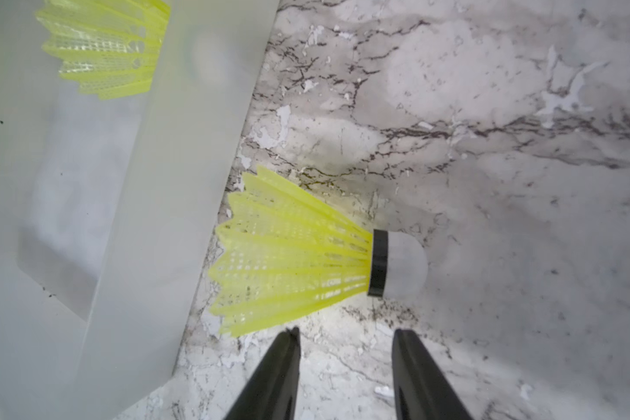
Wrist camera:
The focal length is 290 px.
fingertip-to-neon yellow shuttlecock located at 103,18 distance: 0.167 meters
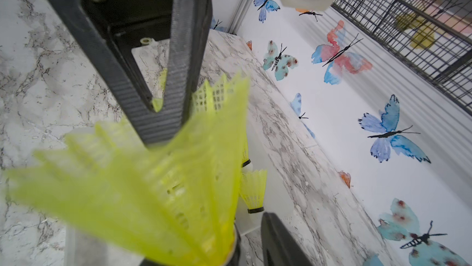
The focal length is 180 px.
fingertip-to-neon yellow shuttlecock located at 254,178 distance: 0.209 meters
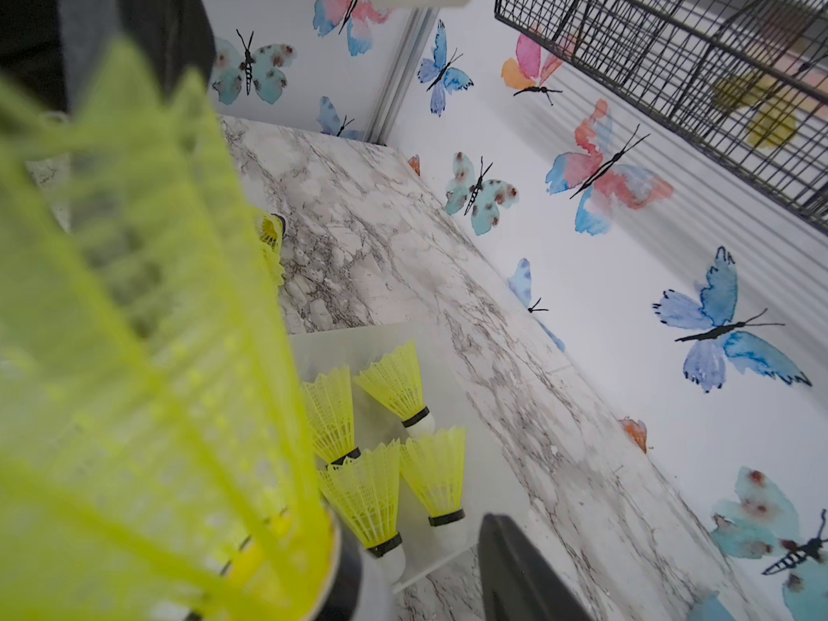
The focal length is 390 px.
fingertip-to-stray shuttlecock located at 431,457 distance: 0.194 meters
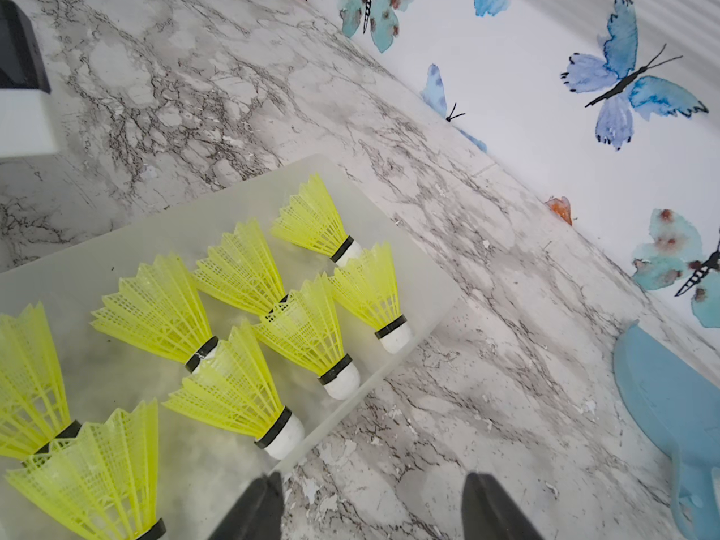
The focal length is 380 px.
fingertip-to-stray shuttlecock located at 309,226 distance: 0.224 meters
